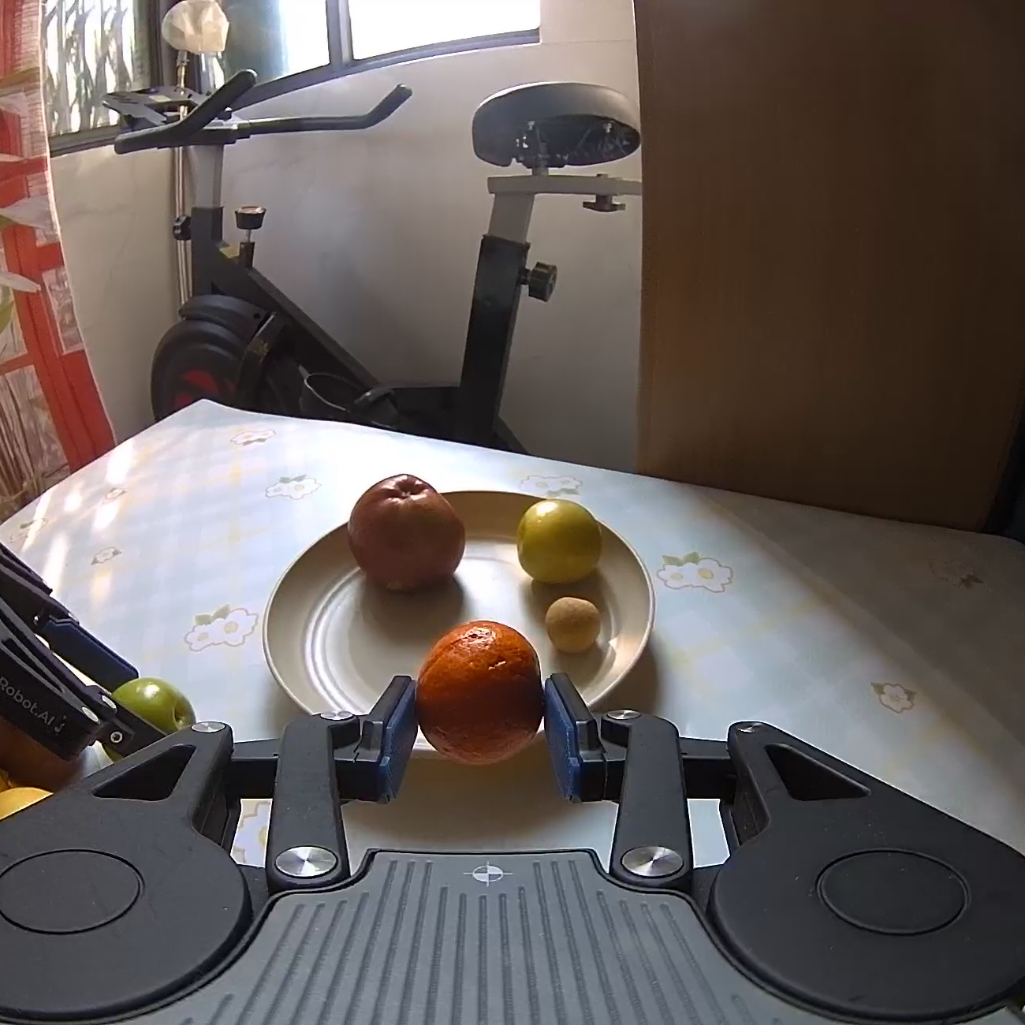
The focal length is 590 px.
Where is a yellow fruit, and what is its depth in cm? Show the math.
Pixel: (557, 535)
Opposite edges: (517, 541), (601, 541)
Span in the image = 601 − 517 = 84 px
Physical span ≈ 4.5 cm
Depth = focal length × physical span ÷ span in the image = 590 × 4.5 ÷ 84 = 31.6 cm
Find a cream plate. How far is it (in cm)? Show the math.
Pixel: (339, 635)
Opposite edges: (267, 608), (653, 592)
Span in the image = √((653 − 267)² + (608 − 592)²) = 386 px
Physical span ≈ 19.6 cm
Depth = focal length × physical span ÷ span in the image = 590 × 19.6 ÷ 386 = 30.0 cm
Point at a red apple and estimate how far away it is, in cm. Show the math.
Pixel: (404, 531)
Opposite edges: (372, 486), (437, 583)
Span in the image = √((437 − 372)² + (583 − 486)²) = 117 px
Physical span ≈ 6.2 cm
Depth = focal length × physical span ÷ span in the image = 590 × 6.2 ÷ 117 = 31.3 cm
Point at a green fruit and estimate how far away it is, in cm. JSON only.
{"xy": [159, 702], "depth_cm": 22.3}
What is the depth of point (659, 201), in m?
0.343
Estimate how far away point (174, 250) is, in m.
1.172
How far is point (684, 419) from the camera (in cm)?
42.9
